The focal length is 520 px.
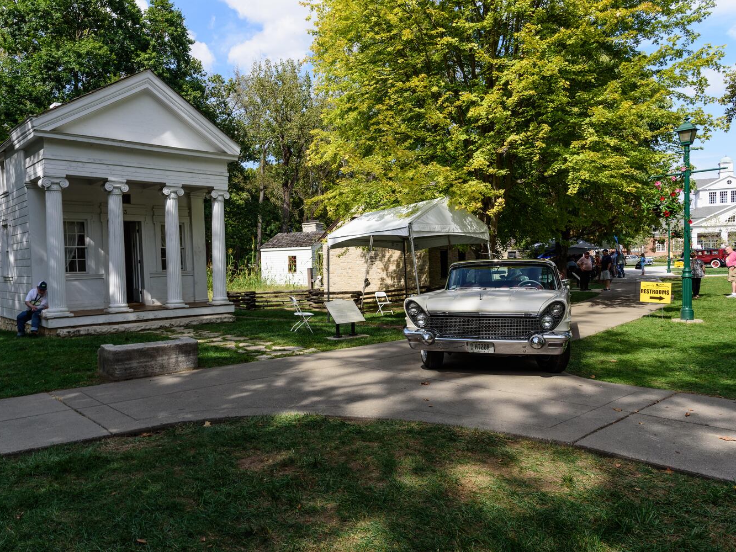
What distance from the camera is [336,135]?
16308 millimetres

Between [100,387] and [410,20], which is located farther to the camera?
[410,20]

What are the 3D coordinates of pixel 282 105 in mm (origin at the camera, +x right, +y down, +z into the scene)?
(-6858, -13746, 41990)

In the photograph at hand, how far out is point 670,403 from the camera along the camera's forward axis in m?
5.87

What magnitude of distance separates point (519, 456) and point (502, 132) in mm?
11063

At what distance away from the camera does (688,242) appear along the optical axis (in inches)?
517

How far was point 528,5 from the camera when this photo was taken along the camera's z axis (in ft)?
43.6

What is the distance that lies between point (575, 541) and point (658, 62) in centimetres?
1647

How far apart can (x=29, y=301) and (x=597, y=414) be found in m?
12.9

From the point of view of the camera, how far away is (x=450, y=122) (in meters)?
13.6

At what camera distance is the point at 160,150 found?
14.3 meters

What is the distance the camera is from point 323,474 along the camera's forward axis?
3.89 m

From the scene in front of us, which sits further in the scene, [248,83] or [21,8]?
[248,83]

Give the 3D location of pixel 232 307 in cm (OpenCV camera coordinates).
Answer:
(-413, 95, 1588)

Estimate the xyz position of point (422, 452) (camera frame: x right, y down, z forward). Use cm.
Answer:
(45, 146, 433)

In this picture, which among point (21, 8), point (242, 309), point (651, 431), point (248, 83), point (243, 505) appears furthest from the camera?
point (248, 83)

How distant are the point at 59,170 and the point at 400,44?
9.36 metres

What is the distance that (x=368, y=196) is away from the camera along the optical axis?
50.1ft

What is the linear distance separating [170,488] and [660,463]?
11.9 ft

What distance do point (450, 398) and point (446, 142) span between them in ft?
31.1

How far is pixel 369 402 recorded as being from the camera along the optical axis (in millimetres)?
6061

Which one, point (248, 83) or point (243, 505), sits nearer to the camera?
point (243, 505)

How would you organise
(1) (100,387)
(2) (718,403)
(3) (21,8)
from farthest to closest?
(3) (21,8) > (1) (100,387) > (2) (718,403)
